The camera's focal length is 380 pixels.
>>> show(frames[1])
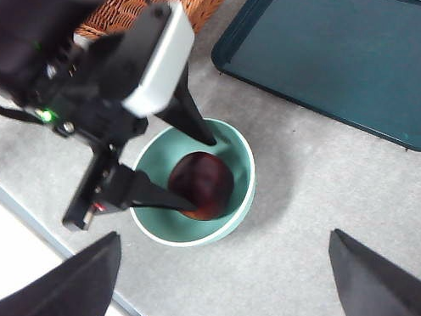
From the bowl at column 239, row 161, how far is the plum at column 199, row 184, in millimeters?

56

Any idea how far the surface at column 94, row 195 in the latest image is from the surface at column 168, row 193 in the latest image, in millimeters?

61

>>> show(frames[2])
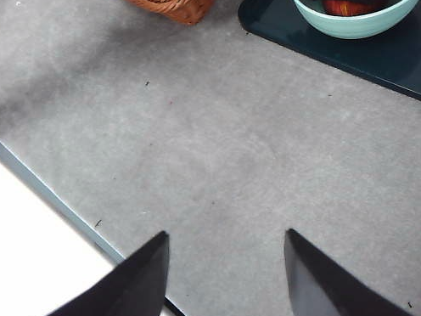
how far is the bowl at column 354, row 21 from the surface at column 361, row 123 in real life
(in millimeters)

84

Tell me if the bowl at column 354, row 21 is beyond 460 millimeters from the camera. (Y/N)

N

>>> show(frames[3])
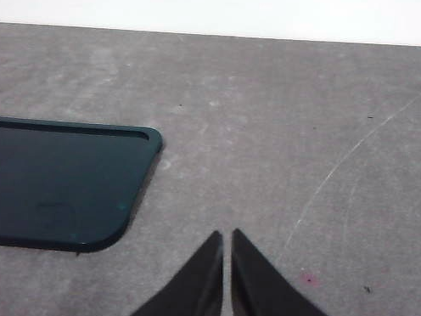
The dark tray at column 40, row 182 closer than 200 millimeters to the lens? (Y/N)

N

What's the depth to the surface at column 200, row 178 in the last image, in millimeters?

344

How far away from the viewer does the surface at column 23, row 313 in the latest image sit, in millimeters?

233

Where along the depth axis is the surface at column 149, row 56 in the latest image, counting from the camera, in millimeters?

600

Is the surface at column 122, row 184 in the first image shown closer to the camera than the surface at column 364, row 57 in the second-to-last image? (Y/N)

Y

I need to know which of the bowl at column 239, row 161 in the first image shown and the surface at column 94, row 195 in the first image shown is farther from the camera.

bowl at column 239, row 161 in the first image shown

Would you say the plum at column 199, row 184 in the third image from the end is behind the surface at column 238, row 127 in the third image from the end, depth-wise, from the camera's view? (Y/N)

N

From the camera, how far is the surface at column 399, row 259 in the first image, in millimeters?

303

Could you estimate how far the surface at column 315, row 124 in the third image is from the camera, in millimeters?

428

